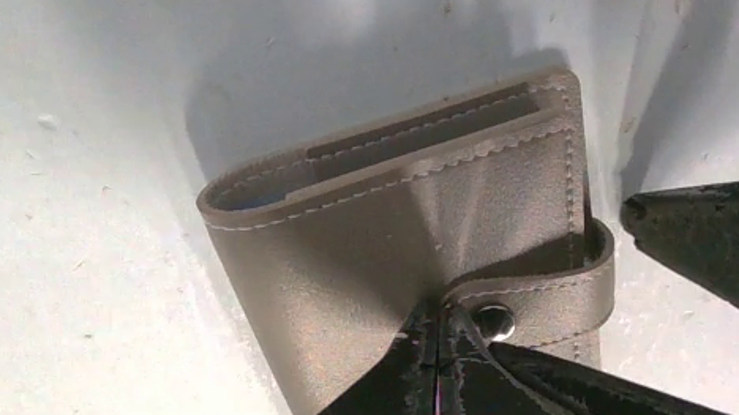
| distance, fingertips to the wallet | 3 cm |
